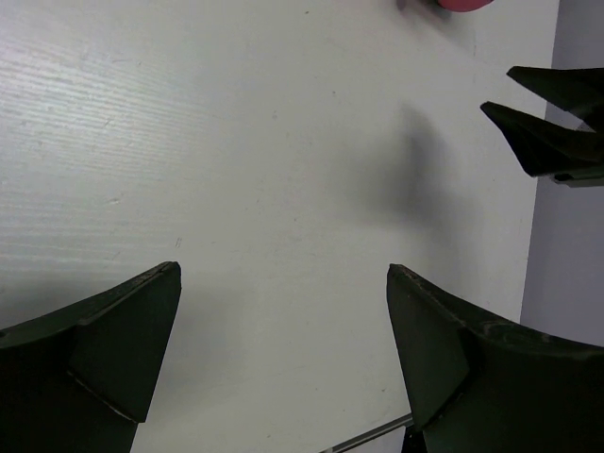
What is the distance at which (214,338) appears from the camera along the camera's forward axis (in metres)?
0.277

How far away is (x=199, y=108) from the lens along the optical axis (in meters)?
0.253

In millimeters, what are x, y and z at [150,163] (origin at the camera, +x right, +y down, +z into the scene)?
(-92, -43, 236)

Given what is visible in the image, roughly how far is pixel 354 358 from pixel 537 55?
0.589m

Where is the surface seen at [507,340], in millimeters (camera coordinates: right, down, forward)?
(42, 22, 72)

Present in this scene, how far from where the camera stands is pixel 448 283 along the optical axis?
487 mm

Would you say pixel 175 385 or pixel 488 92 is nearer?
pixel 175 385

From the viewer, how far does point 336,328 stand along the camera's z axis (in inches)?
14.19

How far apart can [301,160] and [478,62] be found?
336 millimetres

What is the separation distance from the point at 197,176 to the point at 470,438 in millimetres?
222

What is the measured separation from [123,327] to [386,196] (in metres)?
0.327

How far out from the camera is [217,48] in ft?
0.843

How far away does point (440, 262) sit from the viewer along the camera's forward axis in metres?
0.469

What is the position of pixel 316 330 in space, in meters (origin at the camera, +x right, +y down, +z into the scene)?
(0.020, 0.093, 0.344)

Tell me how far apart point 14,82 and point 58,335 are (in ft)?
0.584

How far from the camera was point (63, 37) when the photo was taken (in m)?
0.201

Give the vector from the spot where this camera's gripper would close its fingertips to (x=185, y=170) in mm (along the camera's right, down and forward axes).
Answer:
(-69, -57, 101)

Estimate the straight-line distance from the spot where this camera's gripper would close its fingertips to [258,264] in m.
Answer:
0.149

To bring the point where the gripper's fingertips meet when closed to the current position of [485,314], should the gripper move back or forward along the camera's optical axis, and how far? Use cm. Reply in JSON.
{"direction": "back", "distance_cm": 5.7}

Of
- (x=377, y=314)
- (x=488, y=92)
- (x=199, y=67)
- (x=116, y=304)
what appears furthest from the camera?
(x=488, y=92)

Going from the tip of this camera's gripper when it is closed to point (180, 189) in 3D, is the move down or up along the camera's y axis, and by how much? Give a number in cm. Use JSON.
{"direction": "up", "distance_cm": 4.4}

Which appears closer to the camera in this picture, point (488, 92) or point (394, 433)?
point (394, 433)

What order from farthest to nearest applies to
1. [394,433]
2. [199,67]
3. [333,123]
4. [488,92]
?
[488,92] > [394,433] > [333,123] > [199,67]

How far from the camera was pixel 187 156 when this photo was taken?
0.823ft

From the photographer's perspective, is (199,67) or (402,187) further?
(402,187)

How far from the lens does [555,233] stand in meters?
0.667

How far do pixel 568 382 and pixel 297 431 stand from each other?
338 mm
